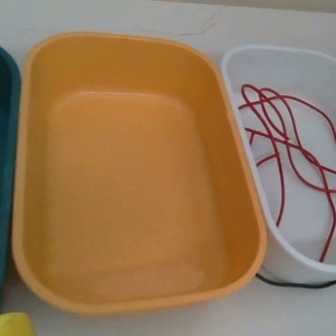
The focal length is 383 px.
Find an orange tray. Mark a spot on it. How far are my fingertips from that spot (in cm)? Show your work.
Where the fingertips would meet: pixel (226, 332), depth: about 9.4 cm
Orange tray: pixel (132, 171), depth: about 34.3 cm
Ahead = object depth - fingertip depth = 34.3 - 9.4 = 24.9 cm
Right of the fingertips: about -8.0 cm
Down from the fingertips: about -5.1 cm
Distance = sqrt(ahead^2 + right^2 + down^2) = sqrt(24.9^2 + (-8.0)^2 + (-5.1)^2) = 26.6 cm
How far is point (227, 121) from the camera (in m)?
0.326
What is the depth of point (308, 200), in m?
0.383
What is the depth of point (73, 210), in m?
0.307
